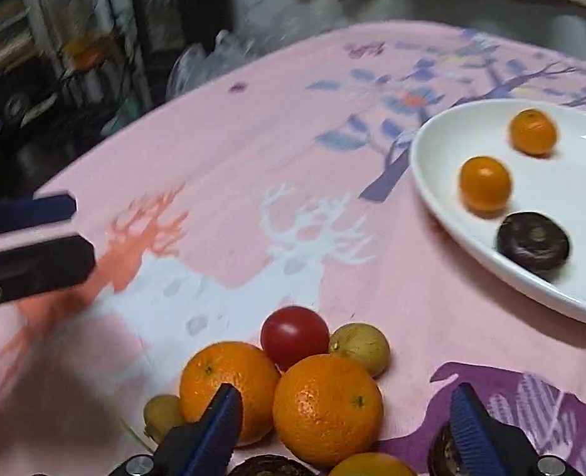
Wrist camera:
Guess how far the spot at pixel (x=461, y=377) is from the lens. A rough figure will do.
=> Roughly 6 inches
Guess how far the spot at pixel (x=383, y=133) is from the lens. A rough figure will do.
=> Roughly 13 inches
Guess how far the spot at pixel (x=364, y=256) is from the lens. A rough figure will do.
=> Roughly 9 inches
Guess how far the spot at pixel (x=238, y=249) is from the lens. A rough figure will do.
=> Roughly 10 inches
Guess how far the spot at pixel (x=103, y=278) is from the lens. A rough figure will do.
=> Roughly 10 inches
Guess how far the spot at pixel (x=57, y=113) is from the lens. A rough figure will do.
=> Roughly 122 inches
